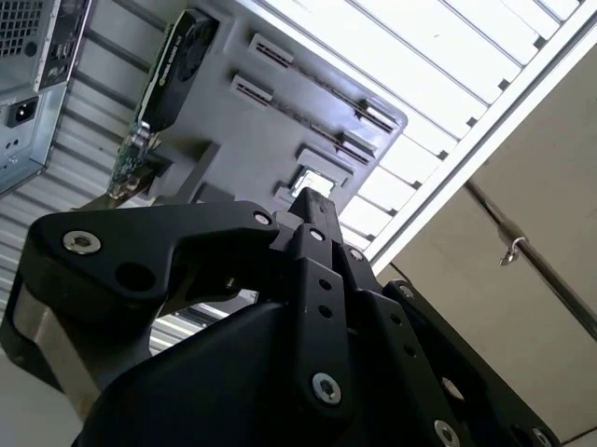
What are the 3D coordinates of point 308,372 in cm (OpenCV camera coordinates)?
(0.2, 2.6, 6.4)

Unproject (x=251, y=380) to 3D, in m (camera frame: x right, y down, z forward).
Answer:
(-0.008, 0.028, 0.066)

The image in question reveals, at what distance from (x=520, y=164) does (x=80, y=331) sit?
56.18 inches

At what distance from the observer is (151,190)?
341 millimetres

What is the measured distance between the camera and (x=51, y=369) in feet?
0.221

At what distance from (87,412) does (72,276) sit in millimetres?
23

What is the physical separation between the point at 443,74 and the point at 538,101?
0.101 meters

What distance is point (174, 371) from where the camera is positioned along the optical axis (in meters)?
0.060

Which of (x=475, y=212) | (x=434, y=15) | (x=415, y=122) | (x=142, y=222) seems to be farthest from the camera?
(x=475, y=212)

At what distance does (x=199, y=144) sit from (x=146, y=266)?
0.305m

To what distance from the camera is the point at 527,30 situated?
1.021 feet

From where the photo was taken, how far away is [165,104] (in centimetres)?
27.8

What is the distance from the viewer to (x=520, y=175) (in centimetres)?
125.4

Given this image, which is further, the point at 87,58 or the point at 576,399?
the point at 576,399

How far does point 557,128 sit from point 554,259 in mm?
558

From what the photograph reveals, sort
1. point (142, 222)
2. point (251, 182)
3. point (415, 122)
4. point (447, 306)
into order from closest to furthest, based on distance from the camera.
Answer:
point (142, 222) → point (415, 122) → point (251, 182) → point (447, 306)

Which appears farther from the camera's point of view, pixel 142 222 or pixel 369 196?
pixel 369 196

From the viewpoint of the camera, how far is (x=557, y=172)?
1.250 meters

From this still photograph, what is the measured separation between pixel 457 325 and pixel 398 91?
154.9 cm

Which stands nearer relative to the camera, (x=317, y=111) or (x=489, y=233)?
(x=317, y=111)

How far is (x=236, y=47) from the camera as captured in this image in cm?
31.1

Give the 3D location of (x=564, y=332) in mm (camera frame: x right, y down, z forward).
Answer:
(1227, 507, 1676)

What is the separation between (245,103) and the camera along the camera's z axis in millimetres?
336
